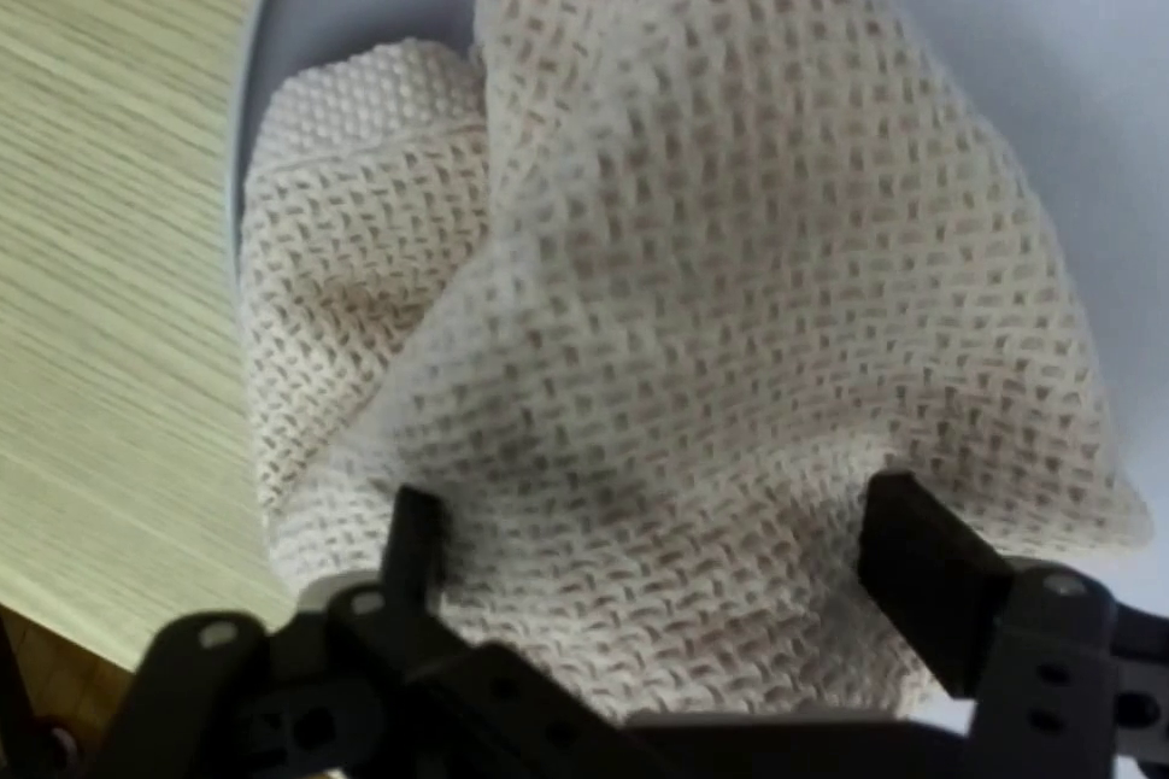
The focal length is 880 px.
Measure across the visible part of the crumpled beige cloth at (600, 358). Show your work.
Physical size ≈ 14.8 cm
Edges: (246, 362), (1094, 354)
Size in the image = √((1094 - 246)² + (362 - 354)²) = 848 px
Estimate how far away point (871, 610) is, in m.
0.15
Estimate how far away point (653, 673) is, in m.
0.14
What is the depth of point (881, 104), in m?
0.13
